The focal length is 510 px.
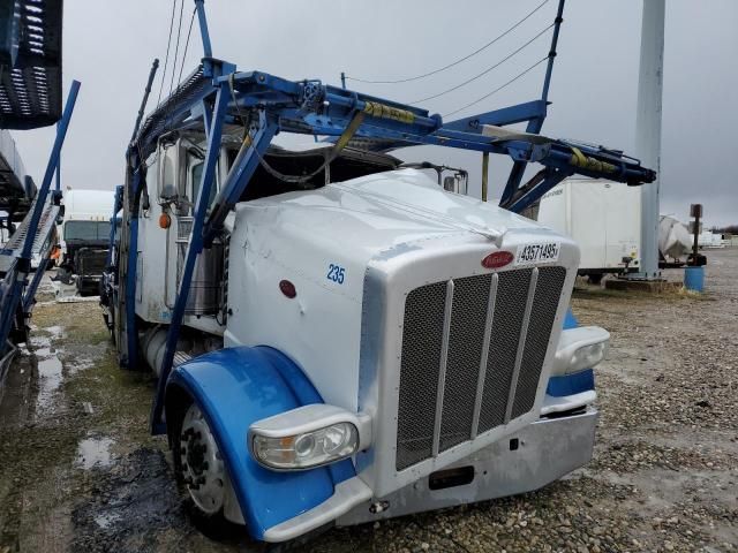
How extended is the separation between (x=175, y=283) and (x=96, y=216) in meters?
14.4

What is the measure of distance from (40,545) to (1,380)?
10.3 ft

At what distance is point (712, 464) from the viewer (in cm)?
395

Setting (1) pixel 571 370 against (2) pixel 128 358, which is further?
(2) pixel 128 358

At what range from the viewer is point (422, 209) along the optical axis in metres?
2.95

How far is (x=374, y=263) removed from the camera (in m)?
2.23

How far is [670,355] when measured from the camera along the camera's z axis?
7.59 metres

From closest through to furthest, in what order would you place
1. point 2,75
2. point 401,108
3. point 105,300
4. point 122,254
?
1. point 401,108
2. point 2,75
3. point 122,254
4. point 105,300

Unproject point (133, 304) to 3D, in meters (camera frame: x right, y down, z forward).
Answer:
(-2.36, 0.28, 5.10)

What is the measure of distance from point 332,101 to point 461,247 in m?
1.04

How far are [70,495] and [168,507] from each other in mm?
733

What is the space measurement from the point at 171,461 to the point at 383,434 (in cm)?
233

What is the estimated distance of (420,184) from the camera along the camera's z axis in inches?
136

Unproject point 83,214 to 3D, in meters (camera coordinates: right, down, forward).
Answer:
(-9.03, -1.95, 16.16)

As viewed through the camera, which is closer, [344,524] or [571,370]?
[344,524]

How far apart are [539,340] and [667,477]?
1873mm

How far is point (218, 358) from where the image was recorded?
2791mm

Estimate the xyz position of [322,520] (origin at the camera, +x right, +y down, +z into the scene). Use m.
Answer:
(-0.19, 1.02, 2.13)

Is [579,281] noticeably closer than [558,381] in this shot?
No

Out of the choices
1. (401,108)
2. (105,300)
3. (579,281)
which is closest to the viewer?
(401,108)

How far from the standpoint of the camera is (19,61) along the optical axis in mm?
3555

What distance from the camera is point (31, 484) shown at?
11.6 feet

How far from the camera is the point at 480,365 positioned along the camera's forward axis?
2549 mm
